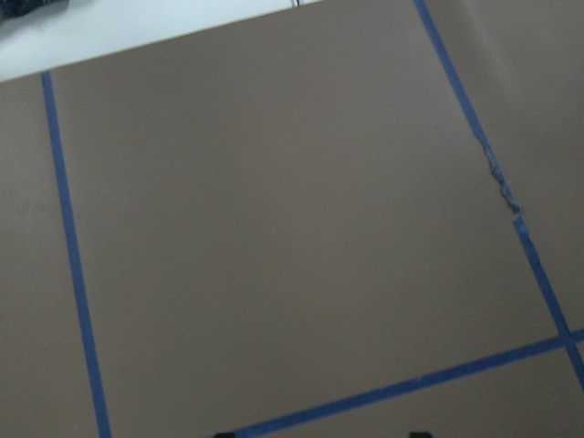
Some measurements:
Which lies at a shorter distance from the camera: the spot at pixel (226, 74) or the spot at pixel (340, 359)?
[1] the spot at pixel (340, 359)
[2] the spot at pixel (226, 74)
1
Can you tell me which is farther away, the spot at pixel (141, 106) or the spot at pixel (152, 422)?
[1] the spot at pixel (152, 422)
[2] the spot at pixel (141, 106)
2
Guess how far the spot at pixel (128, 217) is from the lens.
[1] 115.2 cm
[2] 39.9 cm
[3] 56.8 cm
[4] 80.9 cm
2
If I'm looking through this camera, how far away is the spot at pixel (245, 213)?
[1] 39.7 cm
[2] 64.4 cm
1
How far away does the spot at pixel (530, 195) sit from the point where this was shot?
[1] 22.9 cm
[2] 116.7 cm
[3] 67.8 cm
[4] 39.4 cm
4
